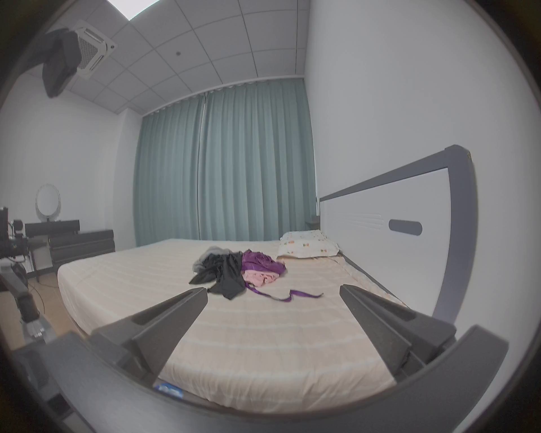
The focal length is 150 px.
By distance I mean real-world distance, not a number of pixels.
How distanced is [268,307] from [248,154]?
1904mm

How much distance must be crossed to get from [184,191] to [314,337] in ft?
7.744

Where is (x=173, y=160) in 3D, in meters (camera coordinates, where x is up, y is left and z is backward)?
(0.931, 1.604, -2.055)

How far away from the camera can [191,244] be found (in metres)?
1.444

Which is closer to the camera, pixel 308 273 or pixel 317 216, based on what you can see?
pixel 308 273

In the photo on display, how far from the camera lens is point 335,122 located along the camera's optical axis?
906mm

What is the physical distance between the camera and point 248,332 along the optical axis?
33.8cm

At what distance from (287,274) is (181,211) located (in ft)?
6.641

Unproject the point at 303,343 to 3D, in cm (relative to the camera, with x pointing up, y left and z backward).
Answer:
(-31.4, -8.2, -28.7)

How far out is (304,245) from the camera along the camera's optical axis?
999mm

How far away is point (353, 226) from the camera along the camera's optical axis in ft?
2.458

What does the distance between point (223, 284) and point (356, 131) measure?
981 millimetres

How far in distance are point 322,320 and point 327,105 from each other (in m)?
1.451

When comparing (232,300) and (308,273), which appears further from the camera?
(308,273)

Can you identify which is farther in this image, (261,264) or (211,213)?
(211,213)

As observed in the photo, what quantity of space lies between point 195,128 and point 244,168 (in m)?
1.149

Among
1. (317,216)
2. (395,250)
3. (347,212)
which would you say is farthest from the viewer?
(317,216)

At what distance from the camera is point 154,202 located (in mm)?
2134

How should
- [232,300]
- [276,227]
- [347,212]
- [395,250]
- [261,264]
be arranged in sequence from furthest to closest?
[276,227]
[347,212]
[261,264]
[232,300]
[395,250]

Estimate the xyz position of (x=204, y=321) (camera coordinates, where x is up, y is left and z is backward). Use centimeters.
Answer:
(-32.5, 20.4, -37.1)

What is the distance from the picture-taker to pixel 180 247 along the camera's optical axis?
133.3 cm

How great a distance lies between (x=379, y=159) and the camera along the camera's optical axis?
46.0cm

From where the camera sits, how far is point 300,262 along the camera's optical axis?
88.4 cm
